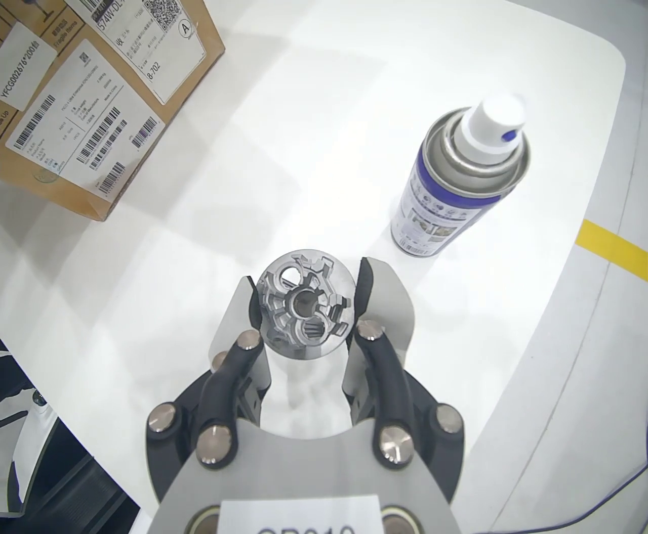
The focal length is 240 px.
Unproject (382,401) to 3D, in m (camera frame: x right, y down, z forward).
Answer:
(0.017, 0.037, 0.067)

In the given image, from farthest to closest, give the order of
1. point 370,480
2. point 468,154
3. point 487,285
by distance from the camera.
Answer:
1. point 487,285
2. point 468,154
3. point 370,480

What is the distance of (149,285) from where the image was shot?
0.722 ft

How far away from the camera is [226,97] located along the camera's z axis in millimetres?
246

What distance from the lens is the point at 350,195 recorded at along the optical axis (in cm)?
20.5

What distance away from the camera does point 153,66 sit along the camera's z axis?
0.211 metres

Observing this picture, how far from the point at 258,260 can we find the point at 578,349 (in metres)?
0.966

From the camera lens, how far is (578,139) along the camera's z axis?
0.591 ft

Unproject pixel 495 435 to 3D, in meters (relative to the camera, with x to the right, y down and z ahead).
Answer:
(0.495, 0.478, 0.656)

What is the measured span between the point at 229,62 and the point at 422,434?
1.161 feet

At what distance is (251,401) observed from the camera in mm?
80

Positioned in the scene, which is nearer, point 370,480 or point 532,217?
point 370,480

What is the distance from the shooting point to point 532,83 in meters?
0.195

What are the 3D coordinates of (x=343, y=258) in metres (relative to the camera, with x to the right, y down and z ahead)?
(0.019, -0.004, 0.196)

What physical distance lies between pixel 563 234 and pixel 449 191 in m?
0.146

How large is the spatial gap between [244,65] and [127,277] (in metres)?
0.249

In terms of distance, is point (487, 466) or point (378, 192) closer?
point (378, 192)

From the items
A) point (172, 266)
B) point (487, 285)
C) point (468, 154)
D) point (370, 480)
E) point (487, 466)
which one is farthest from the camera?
point (487, 466)

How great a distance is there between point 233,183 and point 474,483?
0.942 m

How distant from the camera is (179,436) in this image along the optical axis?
6.4 centimetres

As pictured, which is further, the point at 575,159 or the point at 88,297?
the point at 88,297

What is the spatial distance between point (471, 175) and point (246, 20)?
0.336 metres

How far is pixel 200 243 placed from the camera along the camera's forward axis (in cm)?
22.0
